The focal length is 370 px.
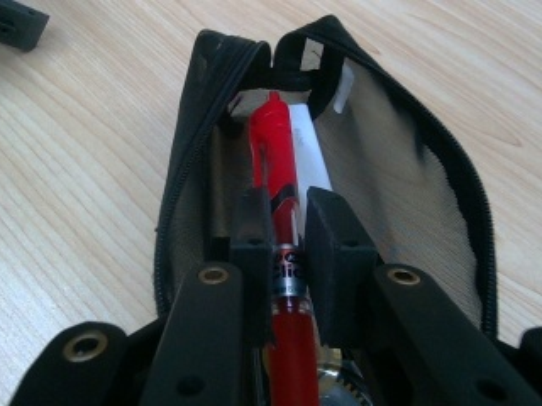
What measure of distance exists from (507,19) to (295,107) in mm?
192

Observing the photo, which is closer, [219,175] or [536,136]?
[219,175]

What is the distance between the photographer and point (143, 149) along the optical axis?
189mm

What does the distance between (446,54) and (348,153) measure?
11.1 cm

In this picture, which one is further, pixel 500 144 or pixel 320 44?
pixel 500 144

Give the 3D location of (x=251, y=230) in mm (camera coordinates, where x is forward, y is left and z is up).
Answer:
(83, 5, -6)

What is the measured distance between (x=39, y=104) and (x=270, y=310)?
187 millimetres

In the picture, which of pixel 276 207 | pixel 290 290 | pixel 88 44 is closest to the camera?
pixel 290 290

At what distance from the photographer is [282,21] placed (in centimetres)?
24.2

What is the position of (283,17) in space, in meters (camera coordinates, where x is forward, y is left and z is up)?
(0.244, -0.008, 0.123)

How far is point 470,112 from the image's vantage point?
22.5 centimetres

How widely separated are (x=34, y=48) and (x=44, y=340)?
0.559ft

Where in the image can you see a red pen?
[283, 168]

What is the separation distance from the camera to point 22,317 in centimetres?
14.9

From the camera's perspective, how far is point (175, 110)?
202 mm

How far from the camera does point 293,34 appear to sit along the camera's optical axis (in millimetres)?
152

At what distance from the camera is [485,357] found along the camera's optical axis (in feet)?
0.177

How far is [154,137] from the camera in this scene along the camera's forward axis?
193mm
